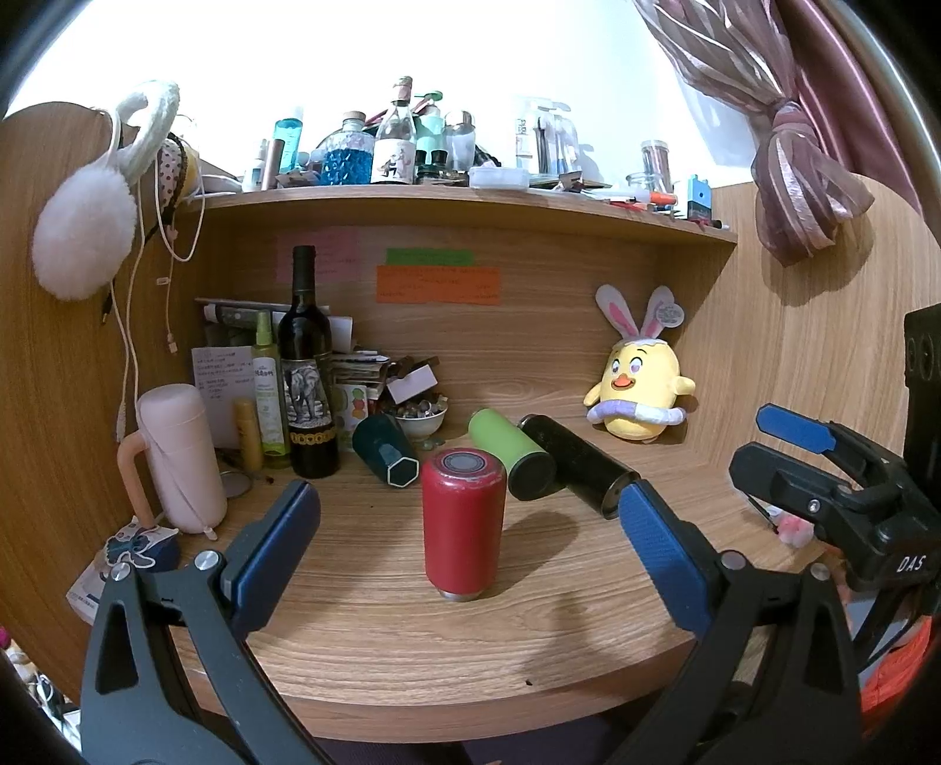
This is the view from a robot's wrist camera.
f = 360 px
Input: Give your best guess for how wide the dark teal cup at pixel (380,442) is. Give it in mm. Leave out the unit.
Output: 64
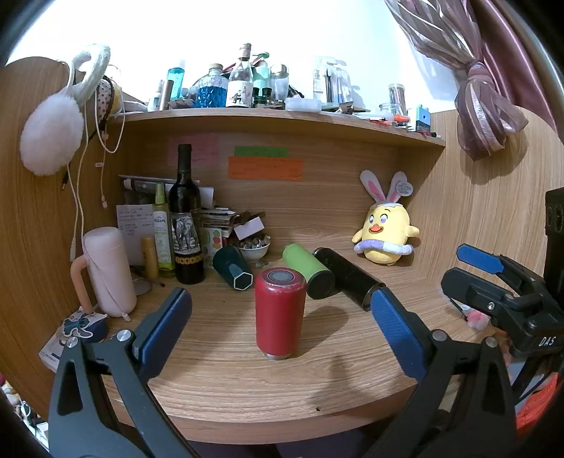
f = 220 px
Input: Give your best guess for how wide the red cup at pixel (281,288) is. Give it in mm. Leave out the unit.
Output: 57
